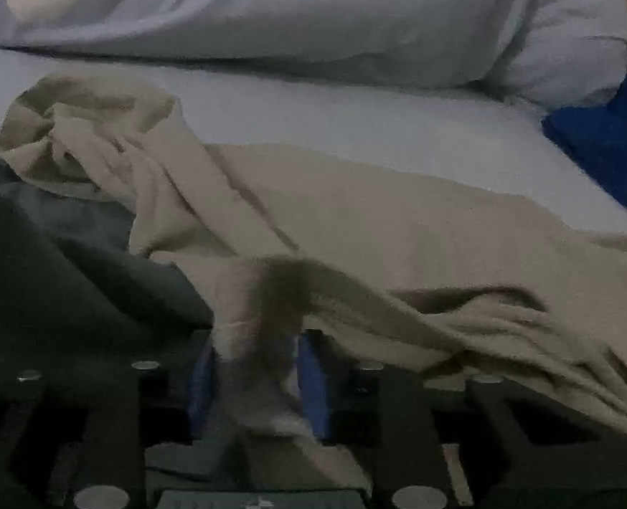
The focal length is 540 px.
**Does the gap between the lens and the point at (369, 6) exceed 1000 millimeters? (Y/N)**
N

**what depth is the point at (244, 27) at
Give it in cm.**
51.8 centimeters

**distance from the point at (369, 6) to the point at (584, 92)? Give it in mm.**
467 millimeters

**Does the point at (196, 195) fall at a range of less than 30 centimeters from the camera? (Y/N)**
Y

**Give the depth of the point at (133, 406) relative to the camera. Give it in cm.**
8.0 centimeters

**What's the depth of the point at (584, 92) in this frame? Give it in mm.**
798 millimeters

